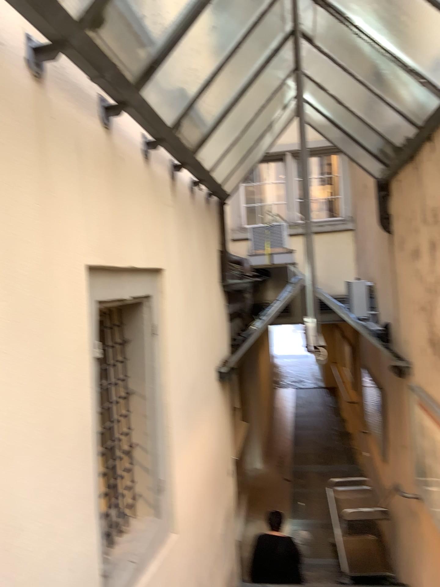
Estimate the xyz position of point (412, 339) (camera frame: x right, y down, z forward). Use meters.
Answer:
(1.63, 0.40, 4.14)

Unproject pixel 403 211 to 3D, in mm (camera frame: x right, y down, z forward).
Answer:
(1566, -693, 4195)

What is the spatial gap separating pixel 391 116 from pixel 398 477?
322cm

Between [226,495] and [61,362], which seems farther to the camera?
[226,495]

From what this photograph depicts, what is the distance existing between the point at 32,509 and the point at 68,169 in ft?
3.98

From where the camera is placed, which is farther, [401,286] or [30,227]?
[401,286]

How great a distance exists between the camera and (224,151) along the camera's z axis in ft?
13.2

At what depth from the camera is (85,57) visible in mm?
1812

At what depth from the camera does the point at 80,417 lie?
74.3 inches

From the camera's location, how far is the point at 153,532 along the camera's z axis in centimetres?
291

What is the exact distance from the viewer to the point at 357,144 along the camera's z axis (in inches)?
169

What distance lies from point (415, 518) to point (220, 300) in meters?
2.60

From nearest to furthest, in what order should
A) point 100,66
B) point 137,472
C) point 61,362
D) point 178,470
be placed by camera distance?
point 61,362 < point 100,66 < point 137,472 < point 178,470

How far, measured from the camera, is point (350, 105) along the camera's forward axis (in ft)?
11.9

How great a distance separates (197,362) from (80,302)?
213 cm

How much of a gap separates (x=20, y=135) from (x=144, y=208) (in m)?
1.24

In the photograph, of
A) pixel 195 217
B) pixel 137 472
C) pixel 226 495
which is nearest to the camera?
pixel 137 472

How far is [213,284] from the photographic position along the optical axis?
470 cm

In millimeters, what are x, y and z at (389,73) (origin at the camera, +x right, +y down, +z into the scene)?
(974, -1261, 2822)

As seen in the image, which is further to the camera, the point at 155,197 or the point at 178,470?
the point at 178,470

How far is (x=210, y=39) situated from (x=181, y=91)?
30 cm

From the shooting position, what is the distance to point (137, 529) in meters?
2.81

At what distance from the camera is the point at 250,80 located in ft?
10.7
